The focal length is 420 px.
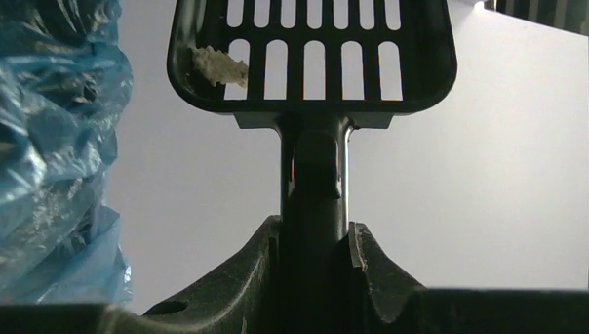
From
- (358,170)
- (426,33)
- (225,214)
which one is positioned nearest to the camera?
(426,33)

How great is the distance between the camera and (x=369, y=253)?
0.107 m

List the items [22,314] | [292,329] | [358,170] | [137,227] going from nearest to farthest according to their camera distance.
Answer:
[22,314]
[292,329]
[137,227]
[358,170]

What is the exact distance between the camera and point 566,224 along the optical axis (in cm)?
85.7

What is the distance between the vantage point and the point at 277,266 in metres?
0.123

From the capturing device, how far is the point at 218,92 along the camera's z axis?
0.170 meters

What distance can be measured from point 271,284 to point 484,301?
0.088m

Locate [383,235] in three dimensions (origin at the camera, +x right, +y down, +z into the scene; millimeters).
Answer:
(148, 114, 687)

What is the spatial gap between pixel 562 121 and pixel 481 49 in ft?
0.874

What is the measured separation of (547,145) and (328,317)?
0.914 m

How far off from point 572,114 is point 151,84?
0.870m

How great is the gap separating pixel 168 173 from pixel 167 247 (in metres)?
0.096

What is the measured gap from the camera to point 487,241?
2.524 ft

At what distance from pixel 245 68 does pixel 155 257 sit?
1.447 feet

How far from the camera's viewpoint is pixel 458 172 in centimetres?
75.7

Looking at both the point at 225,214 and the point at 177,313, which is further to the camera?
the point at 225,214

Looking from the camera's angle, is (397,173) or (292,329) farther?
(397,173)

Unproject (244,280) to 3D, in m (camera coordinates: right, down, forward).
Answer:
(-0.011, 0.024, 0.092)

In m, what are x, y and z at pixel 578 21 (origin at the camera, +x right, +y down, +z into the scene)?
(1.671, -0.855, 2.331)

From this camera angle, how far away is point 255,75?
0.561 ft

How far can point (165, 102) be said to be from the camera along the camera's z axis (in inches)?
22.44

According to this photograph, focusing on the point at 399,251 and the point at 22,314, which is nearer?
the point at 22,314

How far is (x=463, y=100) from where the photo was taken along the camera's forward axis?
0.774 m
